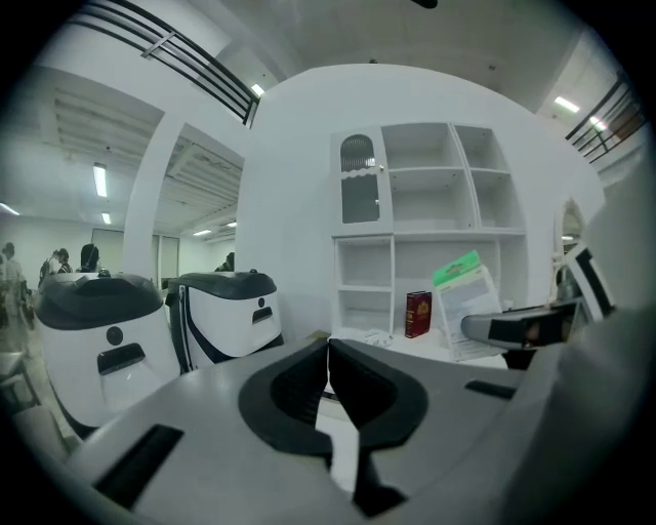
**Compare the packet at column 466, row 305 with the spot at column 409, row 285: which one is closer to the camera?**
packet at column 466, row 305

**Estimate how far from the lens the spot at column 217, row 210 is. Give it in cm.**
351.7

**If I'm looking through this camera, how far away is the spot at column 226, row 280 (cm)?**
69.5

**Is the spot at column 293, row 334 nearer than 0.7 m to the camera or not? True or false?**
false

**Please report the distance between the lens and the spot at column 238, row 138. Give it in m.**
1.388

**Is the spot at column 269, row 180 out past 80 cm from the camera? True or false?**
true

